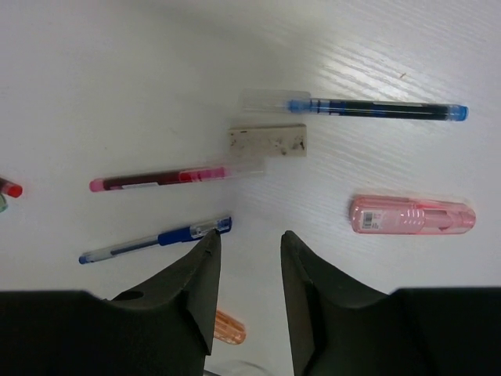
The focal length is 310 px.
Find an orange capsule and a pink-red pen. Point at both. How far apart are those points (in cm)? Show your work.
Orange capsule: at (227, 327), depth ≈ 28.2 cm
Pink-red pen: at (168, 178), depth ≈ 23.2 cm
Offset across the image ≈ 14.0 cm
Depth offset = 28.2 − 23.2 = 5.0 cm
Straight-line distance = √(offset across the image² + depth offset²) = √(14.0² + 5.0²) = 14.9 cm
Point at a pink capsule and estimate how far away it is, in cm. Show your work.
Pixel: (412, 215)
Edges: (348, 213), (475, 216)
Apparent span = √((475 − 348)² + (216 − 213)²) = 127 px
Physical span ≈ 8.8 cm
Distance = focal length × physical span / apparent span = 310 × 8.8 / 127 = 21.5 cm
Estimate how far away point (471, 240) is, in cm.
22.8
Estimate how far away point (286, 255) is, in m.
0.129
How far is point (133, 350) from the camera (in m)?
0.050
